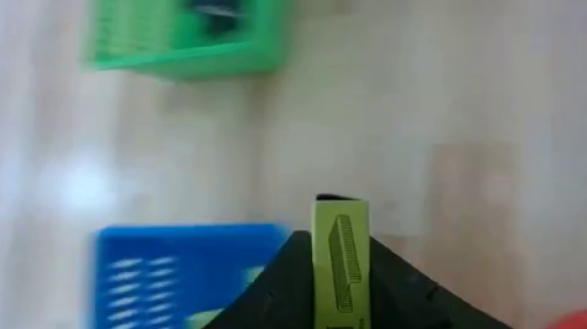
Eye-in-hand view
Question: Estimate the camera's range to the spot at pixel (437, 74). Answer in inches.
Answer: Its depth is about 10.2in.

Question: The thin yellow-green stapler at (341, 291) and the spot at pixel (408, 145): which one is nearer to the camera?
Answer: The thin yellow-green stapler at (341, 291) is closer to the camera.

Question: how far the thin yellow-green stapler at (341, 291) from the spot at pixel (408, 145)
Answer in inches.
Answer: They're about 7.6in apart.

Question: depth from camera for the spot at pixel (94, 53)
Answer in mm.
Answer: Somewhere near 272mm.

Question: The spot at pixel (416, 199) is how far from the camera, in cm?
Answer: I'd say 24.9cm.

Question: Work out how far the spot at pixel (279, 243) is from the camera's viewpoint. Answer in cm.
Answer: About 23.5cm.

